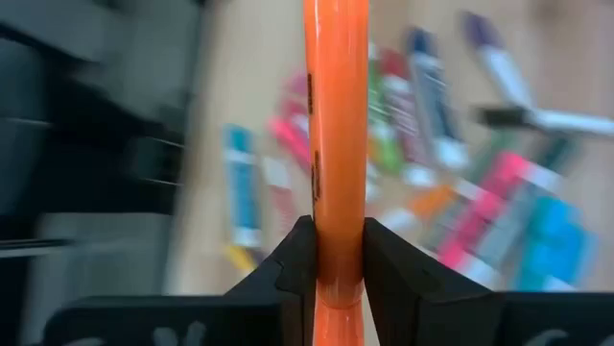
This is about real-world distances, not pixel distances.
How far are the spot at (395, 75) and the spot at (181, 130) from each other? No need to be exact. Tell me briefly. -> roughly 23 cm
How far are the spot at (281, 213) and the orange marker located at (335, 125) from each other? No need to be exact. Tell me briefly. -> roughly 22 cm
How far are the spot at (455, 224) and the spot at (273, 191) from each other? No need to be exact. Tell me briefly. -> roughly 16 cm
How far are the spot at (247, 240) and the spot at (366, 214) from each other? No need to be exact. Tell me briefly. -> roughly 11 cm
